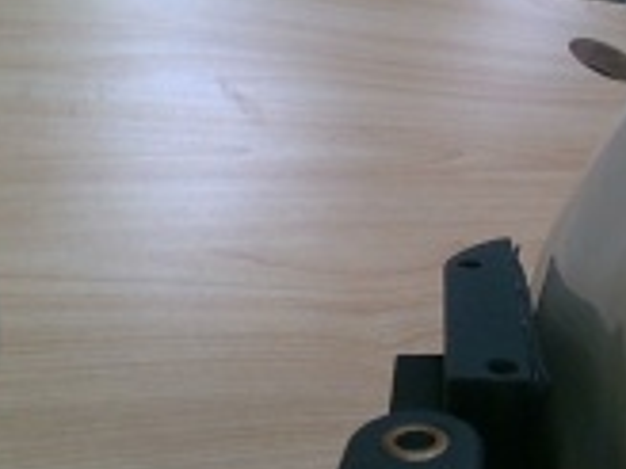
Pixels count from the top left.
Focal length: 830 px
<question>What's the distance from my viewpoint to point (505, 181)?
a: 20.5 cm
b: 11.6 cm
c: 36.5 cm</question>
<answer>c: 36.5 cm</answer>
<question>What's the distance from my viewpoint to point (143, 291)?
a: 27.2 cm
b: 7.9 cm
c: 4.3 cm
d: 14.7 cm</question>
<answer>a: 27.2 cm</answer>
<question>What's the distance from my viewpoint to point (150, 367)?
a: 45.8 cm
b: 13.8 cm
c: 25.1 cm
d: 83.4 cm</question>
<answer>c: 25.1 cm</answer>
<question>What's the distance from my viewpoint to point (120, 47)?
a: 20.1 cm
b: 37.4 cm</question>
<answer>b: 37.4 cm</answer>
